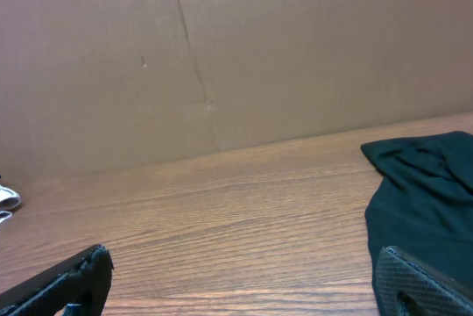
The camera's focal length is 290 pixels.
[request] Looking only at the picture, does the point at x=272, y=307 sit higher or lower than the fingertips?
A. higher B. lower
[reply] B
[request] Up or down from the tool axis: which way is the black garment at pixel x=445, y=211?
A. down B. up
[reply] A
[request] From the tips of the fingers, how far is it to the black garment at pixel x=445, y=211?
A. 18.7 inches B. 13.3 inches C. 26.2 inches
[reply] B
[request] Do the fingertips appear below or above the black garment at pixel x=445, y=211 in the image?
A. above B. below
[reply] B
